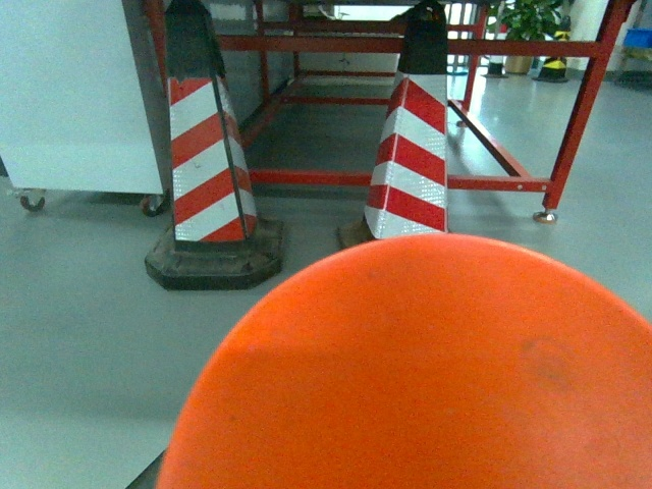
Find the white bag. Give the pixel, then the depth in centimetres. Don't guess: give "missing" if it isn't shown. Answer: missing
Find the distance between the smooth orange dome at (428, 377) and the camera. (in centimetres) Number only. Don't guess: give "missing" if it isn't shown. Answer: 6.9
